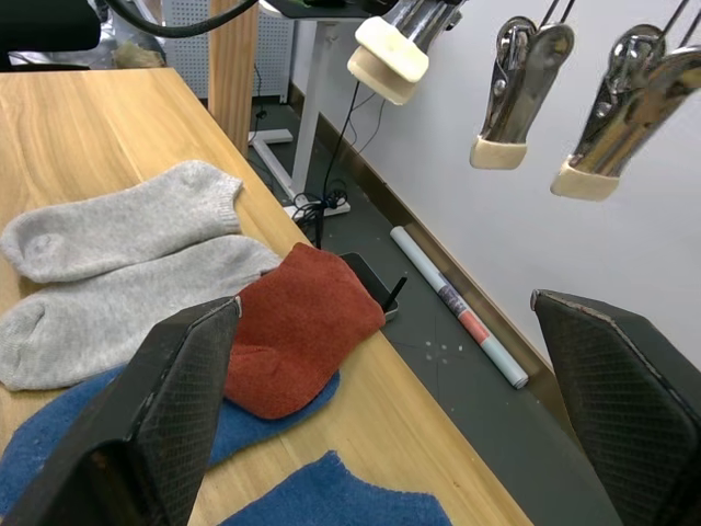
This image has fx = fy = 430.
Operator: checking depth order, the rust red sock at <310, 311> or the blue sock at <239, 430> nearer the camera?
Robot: Going with the blue sock.
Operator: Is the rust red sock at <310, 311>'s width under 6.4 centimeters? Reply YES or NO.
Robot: NO
